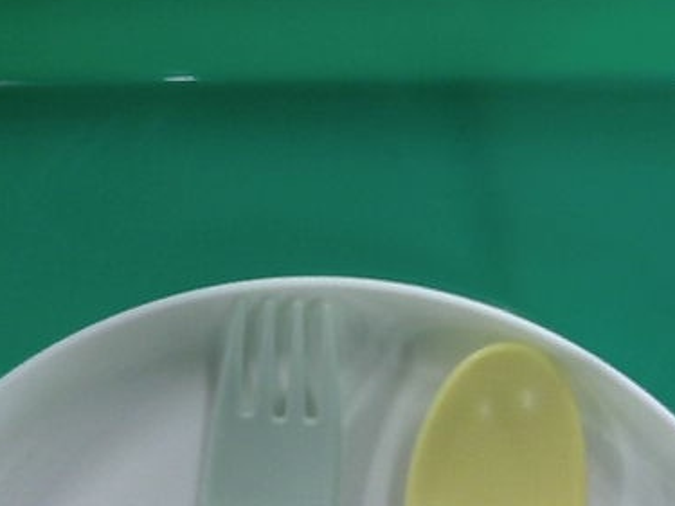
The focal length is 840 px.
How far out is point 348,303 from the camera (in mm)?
158

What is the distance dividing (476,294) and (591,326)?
2.4 centimetres

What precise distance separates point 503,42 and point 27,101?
9.8 centimetres

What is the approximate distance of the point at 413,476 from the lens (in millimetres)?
158

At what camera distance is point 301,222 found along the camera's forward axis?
0.174 m

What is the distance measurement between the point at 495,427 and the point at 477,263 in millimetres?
34

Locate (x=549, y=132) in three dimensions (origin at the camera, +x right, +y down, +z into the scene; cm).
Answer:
(4.4, -2.5, 16.8)

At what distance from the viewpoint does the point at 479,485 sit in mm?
155

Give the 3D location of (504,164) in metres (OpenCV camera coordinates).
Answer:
(0.034, -0.018, 0.169)

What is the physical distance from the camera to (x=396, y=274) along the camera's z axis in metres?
0.172

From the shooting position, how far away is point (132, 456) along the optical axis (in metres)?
0.171

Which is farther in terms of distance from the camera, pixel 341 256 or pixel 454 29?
pixel 341 256

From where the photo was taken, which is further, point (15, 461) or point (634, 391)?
point (15, 461)

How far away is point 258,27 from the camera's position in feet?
0.512

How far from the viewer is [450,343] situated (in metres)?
0.159

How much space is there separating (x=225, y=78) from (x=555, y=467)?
0.330 ft

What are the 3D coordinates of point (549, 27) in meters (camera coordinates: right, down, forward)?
(0.039, -0.042, 0.151)

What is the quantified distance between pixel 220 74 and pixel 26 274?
2.27 inches

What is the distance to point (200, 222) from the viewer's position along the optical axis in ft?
0.578

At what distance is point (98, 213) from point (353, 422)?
0.223 feet

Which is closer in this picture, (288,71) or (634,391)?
(634,391)
